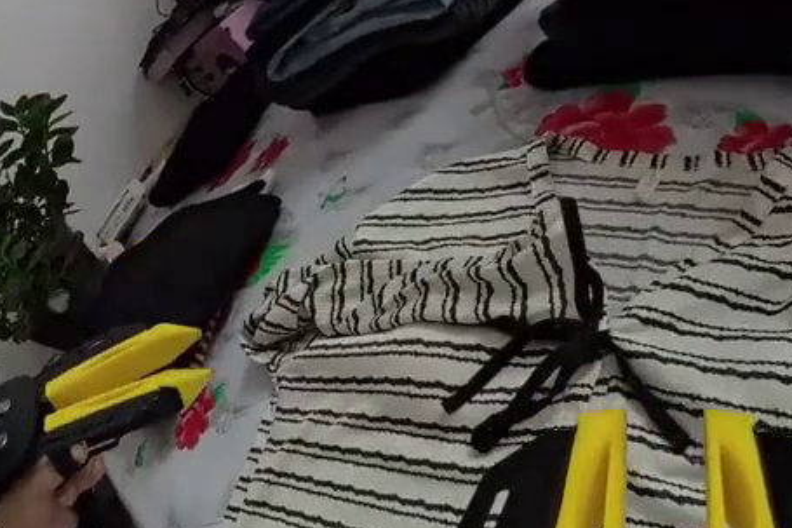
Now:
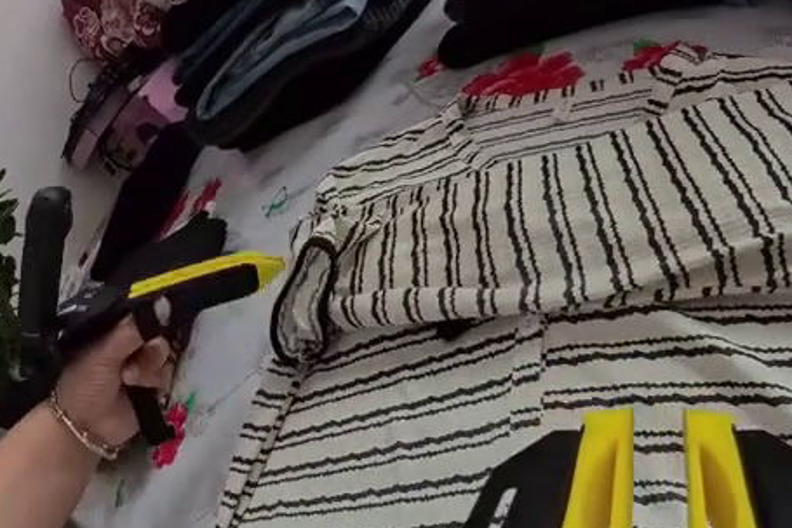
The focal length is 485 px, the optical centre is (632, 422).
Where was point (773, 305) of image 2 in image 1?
out of view
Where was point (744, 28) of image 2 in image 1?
out of view
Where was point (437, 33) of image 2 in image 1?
[532, 37]
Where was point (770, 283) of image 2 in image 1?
out of view
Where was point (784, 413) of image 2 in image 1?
out of view
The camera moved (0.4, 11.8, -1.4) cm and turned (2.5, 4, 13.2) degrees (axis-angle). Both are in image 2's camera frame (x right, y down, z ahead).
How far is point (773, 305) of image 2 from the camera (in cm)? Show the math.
In image 1: out of view, so can't triangulate
Depth by eye: about 28.0 cm
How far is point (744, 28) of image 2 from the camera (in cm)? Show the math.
In image 1: out of view, so can't triangulate
Depth by eye: about 39.6 cm
